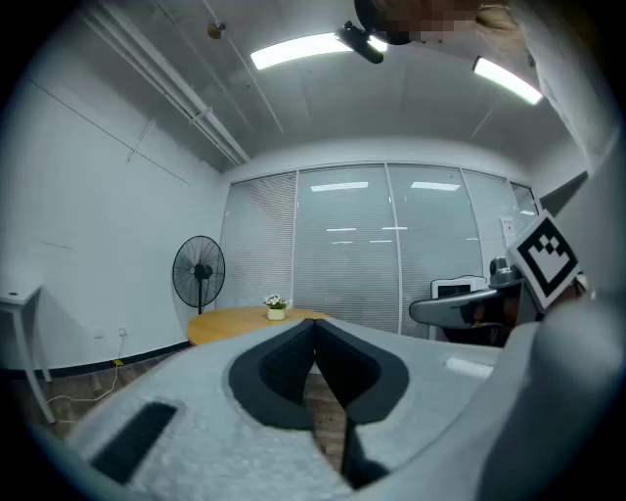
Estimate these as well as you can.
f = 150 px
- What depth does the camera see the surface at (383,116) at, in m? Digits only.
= 1.74
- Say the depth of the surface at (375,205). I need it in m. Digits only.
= 1.51
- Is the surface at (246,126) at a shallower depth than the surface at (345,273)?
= No
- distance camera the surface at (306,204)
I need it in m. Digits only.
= 1.67
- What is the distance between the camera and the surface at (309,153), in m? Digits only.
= 1.80
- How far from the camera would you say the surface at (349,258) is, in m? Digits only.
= 1.46
